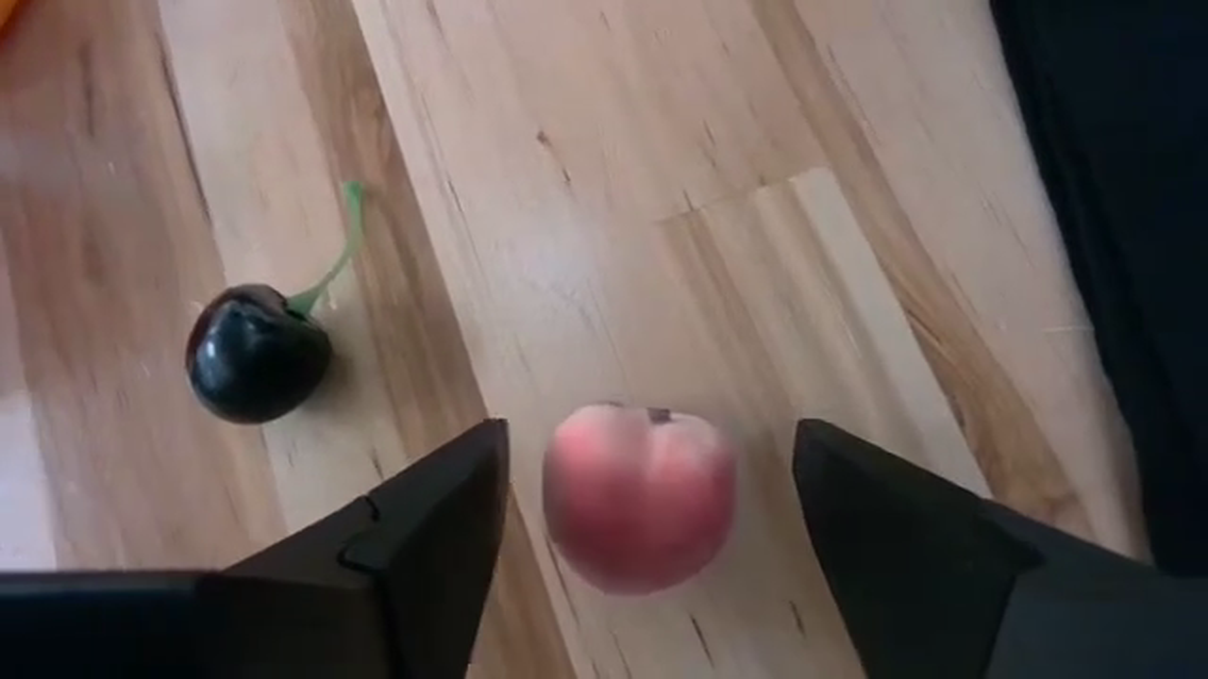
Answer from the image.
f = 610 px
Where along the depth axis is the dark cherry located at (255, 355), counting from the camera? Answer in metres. Somewhere near 0.106 metres.
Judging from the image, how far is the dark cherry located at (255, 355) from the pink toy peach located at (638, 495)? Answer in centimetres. It's about 7.0 centimetres.
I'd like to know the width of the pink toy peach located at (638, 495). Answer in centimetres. About 3.1 centimetres across.
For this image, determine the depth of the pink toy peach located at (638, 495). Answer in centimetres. 9.3 centimetres or so.
